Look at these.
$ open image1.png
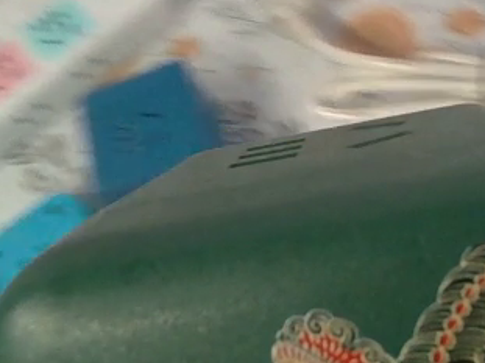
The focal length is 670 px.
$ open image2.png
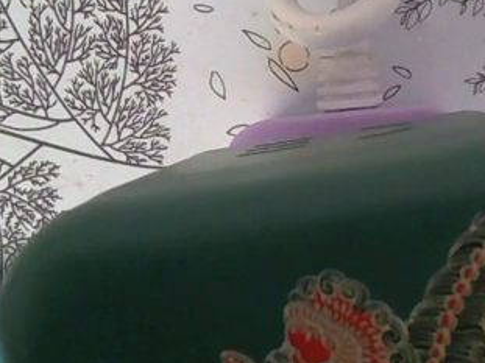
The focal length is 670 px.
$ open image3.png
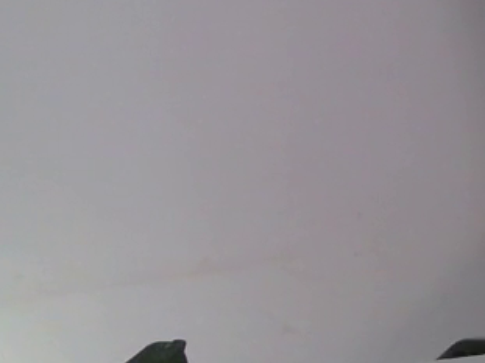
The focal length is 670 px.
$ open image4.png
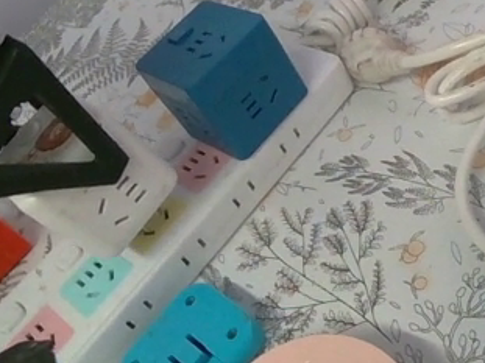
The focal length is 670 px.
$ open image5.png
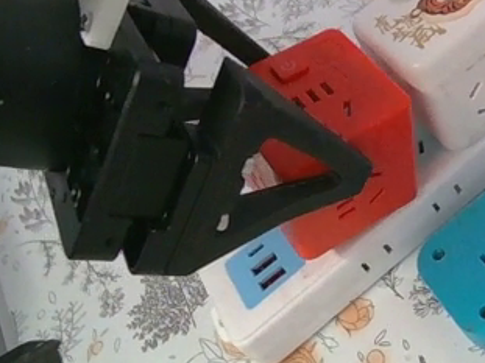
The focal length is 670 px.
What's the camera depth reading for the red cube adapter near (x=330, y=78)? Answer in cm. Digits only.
25.7
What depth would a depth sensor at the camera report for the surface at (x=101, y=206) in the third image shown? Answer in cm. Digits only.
79.4
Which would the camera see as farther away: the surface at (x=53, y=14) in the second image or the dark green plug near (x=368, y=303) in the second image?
surface at (x=53, y=14) in the second image
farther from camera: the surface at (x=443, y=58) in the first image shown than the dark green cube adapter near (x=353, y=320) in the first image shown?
yes
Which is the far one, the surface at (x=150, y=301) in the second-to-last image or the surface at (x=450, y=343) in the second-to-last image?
surface at (x=150, y=301) in the second-to-last image
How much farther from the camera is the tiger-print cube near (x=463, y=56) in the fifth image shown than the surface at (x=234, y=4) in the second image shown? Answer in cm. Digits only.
9.3
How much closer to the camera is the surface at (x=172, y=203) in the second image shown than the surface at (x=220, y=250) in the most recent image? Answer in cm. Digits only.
15.5
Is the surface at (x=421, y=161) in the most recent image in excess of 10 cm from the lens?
yes
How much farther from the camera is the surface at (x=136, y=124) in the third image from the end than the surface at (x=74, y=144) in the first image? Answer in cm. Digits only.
37.7
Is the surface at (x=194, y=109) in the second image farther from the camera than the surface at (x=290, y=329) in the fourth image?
no
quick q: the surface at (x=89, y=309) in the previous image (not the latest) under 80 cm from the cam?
yes
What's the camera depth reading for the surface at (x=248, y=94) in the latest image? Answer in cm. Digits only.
18.9
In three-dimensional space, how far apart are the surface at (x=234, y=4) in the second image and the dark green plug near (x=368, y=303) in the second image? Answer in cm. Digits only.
11.4
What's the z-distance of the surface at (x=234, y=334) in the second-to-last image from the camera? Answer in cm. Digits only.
33.8
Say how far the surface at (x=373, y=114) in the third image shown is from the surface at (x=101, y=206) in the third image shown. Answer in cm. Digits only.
32.7
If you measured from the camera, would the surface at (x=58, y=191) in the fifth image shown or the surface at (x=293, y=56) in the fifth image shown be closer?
surface at (x=58, y=191) in the fifth image shown
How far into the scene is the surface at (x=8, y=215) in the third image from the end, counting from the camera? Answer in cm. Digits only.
79.6
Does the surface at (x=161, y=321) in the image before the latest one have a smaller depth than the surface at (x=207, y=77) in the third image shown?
yes
